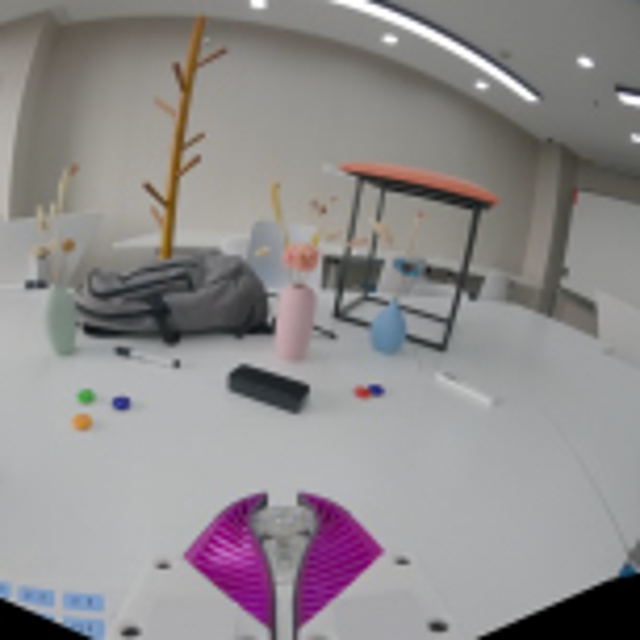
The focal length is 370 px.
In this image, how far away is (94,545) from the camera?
254mm

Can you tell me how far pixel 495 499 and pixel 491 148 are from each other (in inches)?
159.69

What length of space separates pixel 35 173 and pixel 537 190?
531.5 cm

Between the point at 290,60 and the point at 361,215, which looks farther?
the point at 361,215

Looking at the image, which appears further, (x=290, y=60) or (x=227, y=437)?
(x=290, y=60)

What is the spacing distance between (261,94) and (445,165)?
1880 mm

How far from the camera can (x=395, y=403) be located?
664mm

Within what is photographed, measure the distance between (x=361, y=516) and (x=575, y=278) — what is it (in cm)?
473.5

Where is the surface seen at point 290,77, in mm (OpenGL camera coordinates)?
(-181, 1992, -2489)

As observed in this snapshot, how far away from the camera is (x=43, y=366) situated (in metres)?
0.545

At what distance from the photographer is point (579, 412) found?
74.6 cm

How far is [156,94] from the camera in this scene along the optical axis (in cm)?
214.8

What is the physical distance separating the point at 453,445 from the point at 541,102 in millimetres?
3665

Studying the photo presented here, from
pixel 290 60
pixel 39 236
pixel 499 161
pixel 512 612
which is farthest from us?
pixel 499 161

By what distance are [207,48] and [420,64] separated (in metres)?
1.895

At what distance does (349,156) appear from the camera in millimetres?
2910

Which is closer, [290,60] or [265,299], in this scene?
[265,299]

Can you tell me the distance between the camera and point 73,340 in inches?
24.10

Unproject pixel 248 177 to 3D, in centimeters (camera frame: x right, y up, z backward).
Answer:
(-53.0, 112.4, -267.9)

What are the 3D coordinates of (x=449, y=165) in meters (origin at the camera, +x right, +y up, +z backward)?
(1.323, 1.570, -3.285)

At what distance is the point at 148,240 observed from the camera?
2.090 metres

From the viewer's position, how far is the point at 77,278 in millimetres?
2386

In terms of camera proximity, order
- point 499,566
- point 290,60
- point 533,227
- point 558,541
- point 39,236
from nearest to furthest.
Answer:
point 499,566 < point 558,541 < point 39,236 < point 290,60 < point 533,227
